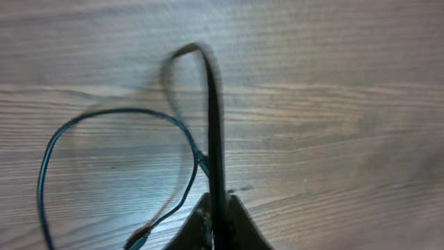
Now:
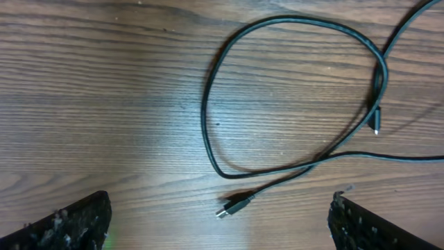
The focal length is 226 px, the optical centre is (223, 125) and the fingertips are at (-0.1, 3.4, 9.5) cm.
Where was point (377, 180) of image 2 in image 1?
[258, 206]
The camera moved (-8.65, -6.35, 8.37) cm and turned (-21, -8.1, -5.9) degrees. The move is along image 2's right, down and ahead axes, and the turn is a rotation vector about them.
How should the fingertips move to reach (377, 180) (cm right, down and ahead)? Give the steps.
In image 1: (258, 206)
Lens distortion: small
Corrected for the turn = (258, 206) rotated by (21, 8.1, 5.9) degrees = (285, 126)
Disparity in x = 285 - 377 = -92 px
Pixels from centre = 285 - 223 = 62 px
Depth = (focal length * move right - pixels from centre * move ahead) / disparity = (226 * (-8.65) - 62 * 8.37) / (-92) = (-1954.9 - 518.94) / (-92) = -2473.84 / (-92) = 26.9 cm
Right of the camera ~ 18.7 cm
Down from the camera ~ 6.6 cm
From the fingertips = (right, down, depth) - fingertips = (18.7, 6.6, 26.9) - (-0.1, 3.4, 9.5) = (18.8, 3.2, 17.4) cm
Between the fingers? no
